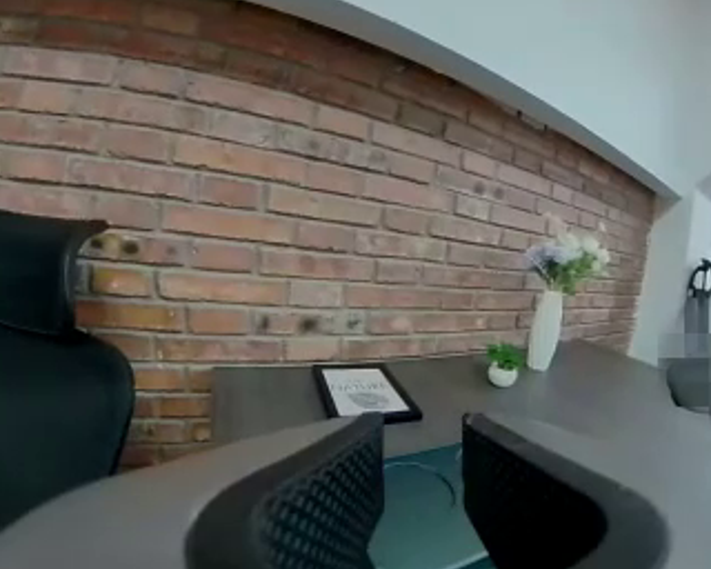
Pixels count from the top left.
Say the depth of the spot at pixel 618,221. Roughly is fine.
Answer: 104 centimetres
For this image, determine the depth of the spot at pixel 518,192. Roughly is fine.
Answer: 82 centimetres
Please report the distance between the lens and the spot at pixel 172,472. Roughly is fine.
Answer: 8 centimetres
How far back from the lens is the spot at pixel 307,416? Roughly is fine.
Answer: 52 centimetres
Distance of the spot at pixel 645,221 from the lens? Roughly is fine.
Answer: 113 centimetres
